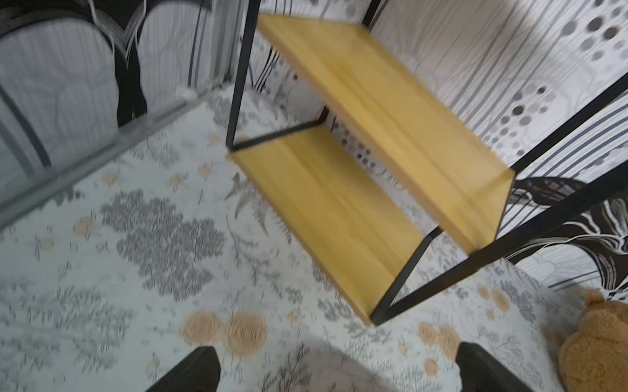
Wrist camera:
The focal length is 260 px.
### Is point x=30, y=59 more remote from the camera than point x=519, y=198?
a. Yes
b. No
b.

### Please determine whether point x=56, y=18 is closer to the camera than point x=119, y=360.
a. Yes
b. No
b.

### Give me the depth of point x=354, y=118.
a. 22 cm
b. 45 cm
a.

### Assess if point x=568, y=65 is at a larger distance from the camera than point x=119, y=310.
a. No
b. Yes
b.

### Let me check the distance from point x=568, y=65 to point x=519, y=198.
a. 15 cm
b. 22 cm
b.

